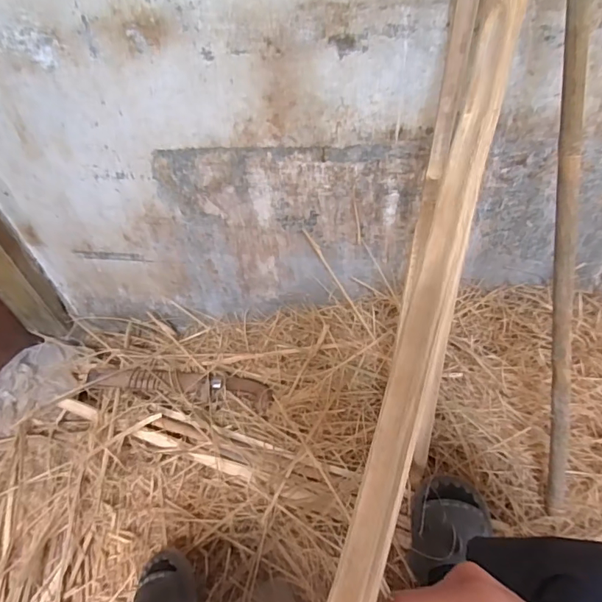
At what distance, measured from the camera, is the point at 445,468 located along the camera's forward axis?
836mm

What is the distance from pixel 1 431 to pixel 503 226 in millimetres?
1171

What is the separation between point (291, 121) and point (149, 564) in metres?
0.81

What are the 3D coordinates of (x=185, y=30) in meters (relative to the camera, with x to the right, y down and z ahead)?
(-0.164, -0.382, 0.647)

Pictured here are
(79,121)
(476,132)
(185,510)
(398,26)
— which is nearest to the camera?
(476,132)

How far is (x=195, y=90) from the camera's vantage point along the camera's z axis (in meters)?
0.71

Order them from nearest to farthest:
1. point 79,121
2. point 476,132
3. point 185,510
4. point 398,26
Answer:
point 476,132 → point 398,26 → point 79,121 → point 185,510

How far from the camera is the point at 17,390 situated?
3.614ft

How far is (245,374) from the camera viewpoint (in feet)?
3.38

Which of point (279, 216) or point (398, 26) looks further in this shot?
point (279, 216)

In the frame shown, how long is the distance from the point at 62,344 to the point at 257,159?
75.1cm

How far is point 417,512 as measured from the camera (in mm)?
798

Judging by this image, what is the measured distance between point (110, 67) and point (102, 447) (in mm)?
684

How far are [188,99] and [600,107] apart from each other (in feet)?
2.00

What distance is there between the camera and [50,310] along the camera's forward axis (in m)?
1.12

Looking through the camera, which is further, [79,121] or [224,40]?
[79,121]

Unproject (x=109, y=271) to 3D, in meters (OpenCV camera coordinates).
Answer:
(-0.448, -0.070, 1.071)

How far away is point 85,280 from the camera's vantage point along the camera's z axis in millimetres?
1117

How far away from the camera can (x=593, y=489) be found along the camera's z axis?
0.77 meters

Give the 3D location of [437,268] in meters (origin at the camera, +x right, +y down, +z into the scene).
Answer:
(0.083, -0.019, 0.278)

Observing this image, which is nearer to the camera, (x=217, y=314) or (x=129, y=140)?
(x=129, y=140)

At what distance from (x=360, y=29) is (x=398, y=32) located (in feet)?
0.16

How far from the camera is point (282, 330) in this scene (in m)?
1.06
